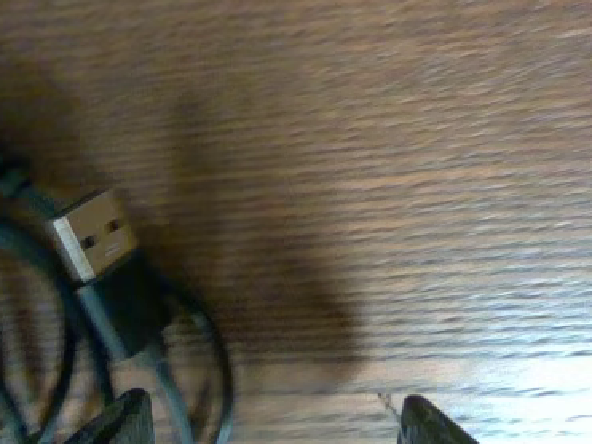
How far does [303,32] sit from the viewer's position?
0.343 feet

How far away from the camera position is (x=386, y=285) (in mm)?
110

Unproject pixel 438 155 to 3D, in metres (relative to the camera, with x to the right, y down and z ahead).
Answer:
(0.029, -0.013, 0.107)

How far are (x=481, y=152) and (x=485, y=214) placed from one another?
0.01m

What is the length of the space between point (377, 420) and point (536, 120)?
0.07 m

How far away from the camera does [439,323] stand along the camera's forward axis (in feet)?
0.36

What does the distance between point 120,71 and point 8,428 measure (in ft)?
0.27

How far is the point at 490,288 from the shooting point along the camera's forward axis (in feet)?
0.36

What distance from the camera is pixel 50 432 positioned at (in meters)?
0.12

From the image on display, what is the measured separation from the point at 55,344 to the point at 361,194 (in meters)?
0.07

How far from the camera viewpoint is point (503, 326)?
0.11m

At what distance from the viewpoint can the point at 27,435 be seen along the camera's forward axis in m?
0.11

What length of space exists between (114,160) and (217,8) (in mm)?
38

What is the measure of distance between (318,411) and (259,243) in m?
0.04

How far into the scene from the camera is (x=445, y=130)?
10.6 centimetres

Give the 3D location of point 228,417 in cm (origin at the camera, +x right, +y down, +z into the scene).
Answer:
(-1.5, 4.3, 11.4)

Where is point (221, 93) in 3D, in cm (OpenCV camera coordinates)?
(-1.5, -2.6, 10.6)

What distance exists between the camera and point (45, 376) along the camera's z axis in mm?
114
